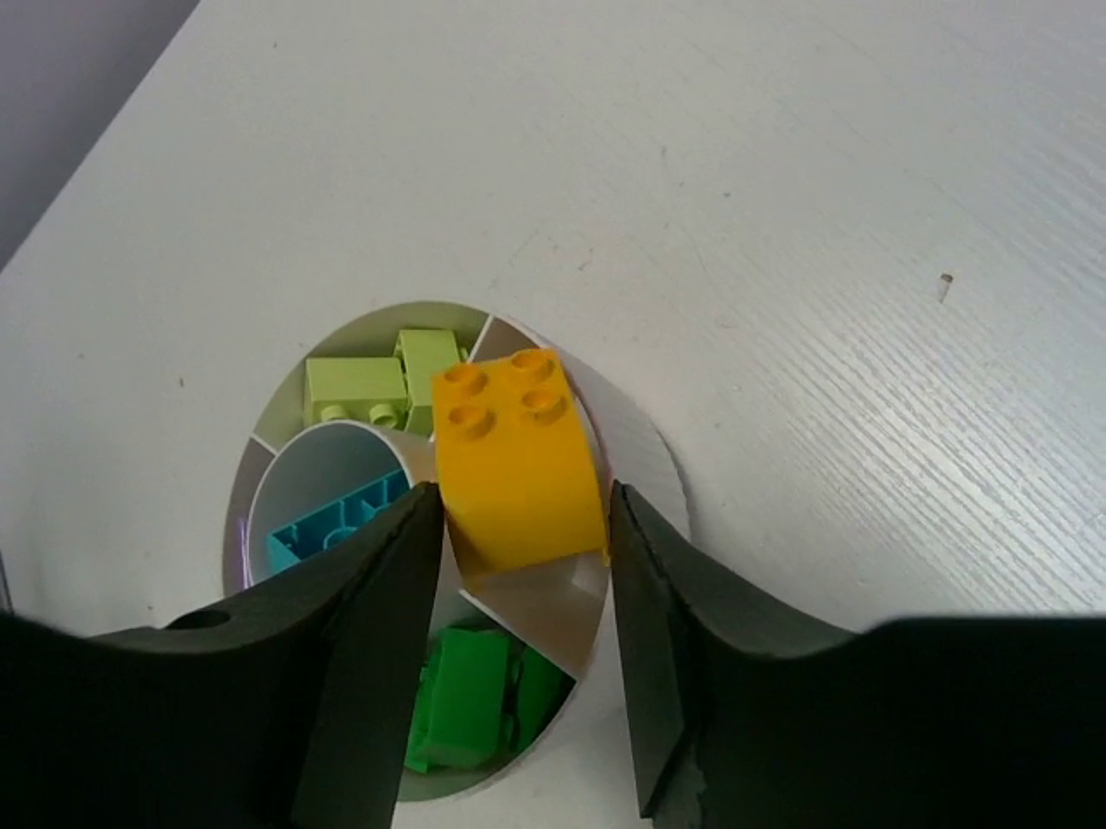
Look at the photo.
Depth from the camera, the green lego at (363, 389) as reference: is the orange lego at (515, 467) farther or closer? closer
which way would the green lego at (363, 389) have to go, left or right, to be in the middle of the frame horizontally? right
Does the orange lego at (515, 467) stay within the width that fits between gripper fingers opened to 1.6 centimeters? no
